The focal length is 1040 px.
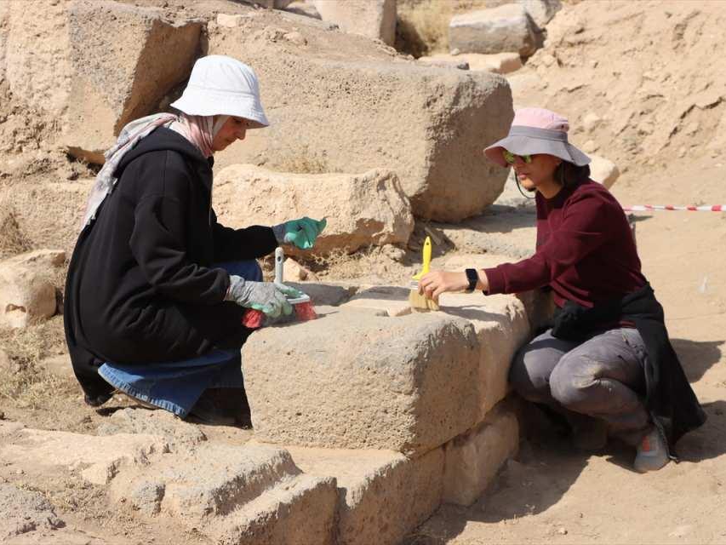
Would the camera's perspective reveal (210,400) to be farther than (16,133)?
No

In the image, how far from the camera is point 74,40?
18.1 feet

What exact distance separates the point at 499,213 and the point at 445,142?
40.9 inches

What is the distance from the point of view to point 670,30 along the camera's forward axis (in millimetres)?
10475

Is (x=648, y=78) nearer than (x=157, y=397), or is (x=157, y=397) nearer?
(x=157, y=397)

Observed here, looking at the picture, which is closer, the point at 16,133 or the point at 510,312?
the point at 510,312

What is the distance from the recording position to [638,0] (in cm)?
1112

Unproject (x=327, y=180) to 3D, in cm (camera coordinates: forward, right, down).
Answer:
(505, -17, -45)

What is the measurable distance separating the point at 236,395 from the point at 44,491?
1.28 m

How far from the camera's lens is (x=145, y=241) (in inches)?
136

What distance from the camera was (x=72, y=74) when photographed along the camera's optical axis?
18.2 feet

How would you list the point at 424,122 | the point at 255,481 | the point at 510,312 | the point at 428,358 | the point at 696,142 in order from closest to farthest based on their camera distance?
the point at 255,481 < the point at 428,358 < the point at 510,312 < the point at 424,122 < the point at 696,142

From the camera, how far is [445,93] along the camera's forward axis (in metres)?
5.23

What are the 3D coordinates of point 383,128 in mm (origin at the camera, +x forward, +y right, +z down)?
(5366, 106, -745)

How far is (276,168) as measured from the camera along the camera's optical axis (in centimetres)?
557

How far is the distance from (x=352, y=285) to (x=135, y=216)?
1.24 meters

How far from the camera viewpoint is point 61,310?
16.3 feet

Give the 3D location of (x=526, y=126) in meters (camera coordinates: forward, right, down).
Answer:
(4.07, 0.64, -0.57)

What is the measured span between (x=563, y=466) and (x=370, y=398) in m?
1.24

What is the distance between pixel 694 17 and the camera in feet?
34.0

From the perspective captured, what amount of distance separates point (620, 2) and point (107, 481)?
9.83 m

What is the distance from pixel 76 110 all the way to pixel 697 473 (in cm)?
363

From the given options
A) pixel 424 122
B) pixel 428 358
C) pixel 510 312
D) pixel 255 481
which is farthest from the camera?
pixel 424 122
